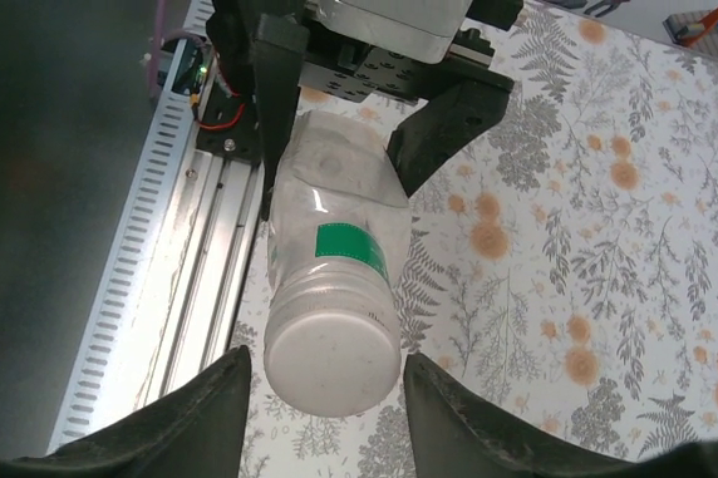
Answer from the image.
(1) Looking at the picture, is the green label down or up from the white cap at (x=332, y=358)? Just say which.
A: down
B: up
Solution: B
(2) I need to know whether the white cap at (x=332, y=358) is too wide for fingers that open to 6cm. Is it?
A: Yes
B: No
Solution: B
